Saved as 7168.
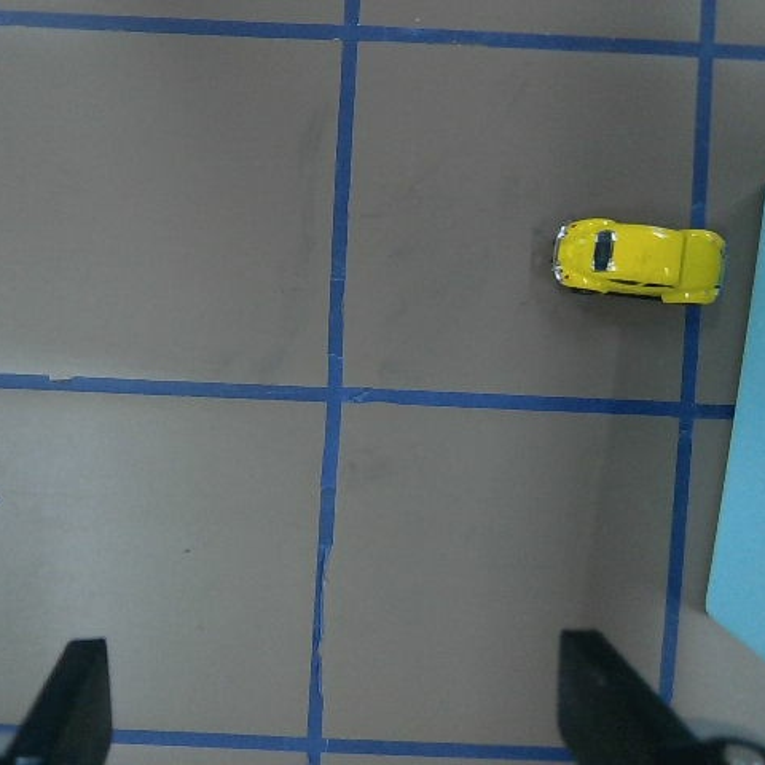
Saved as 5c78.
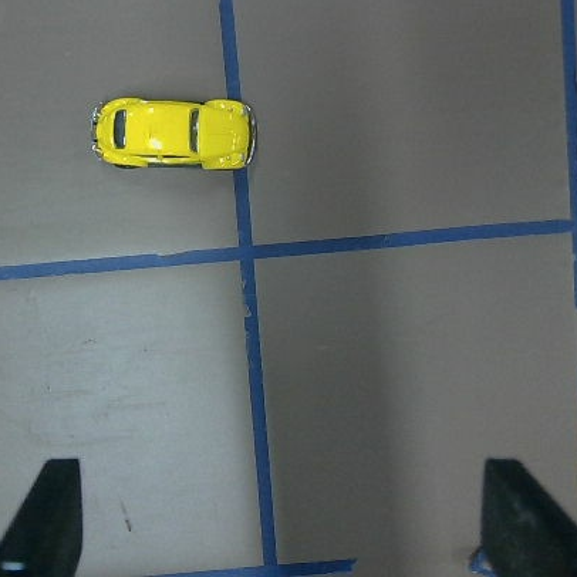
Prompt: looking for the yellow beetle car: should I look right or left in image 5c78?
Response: left

